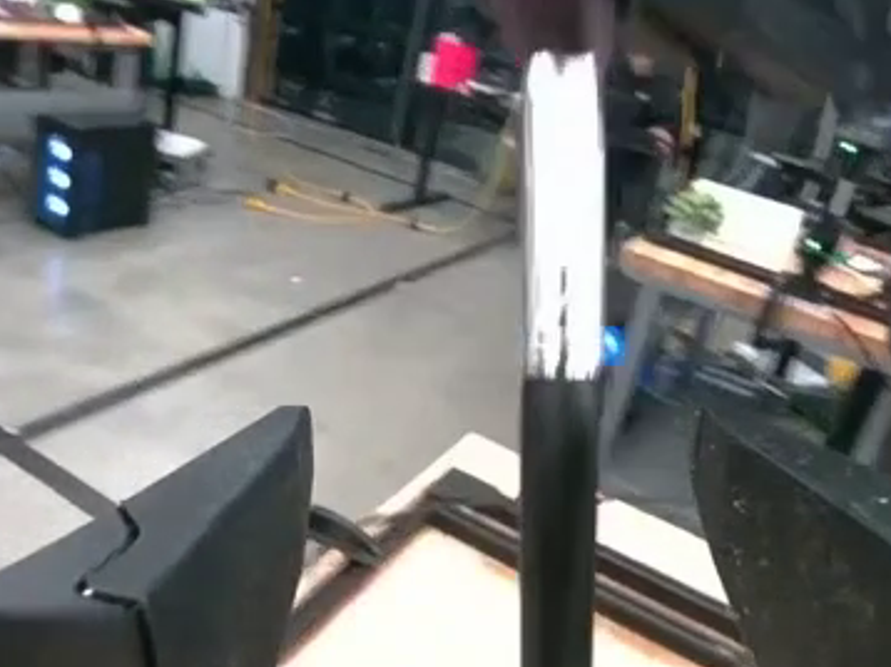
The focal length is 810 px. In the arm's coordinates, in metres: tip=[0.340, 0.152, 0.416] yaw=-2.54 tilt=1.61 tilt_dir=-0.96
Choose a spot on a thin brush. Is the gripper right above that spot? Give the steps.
Thin brush: pixel (553, 349)
Spot straight below the gripper: below the image
Offset right in the image ≈ 0.004 m
Offset up in the image ≈ 0.013 m
Image right, in the arm's axes = (cos(yaw), sin(yaw)) = (cos(-2.54), sin(-2.54)) = (-0.824, -0.566)
Image up, in the arm's axes = (-sin(yaw), cos(yaw)) = (0.566, -0.824)
Move = offset right · image right + offset up · image up = 0.004 · (-0.824, -0.566) + 0.013 · (0.566, -0.824) = (0.004, -0.013) m
Target = tip + move = (0.340, 0.152) + (0.004, -0.013) = (0.344, 0.139) m
Distance to move = √(0.004² + (-0.013)²) = 0.014 m
Lined up (within 0.02 m)? 0.014 < 0.02, so yes
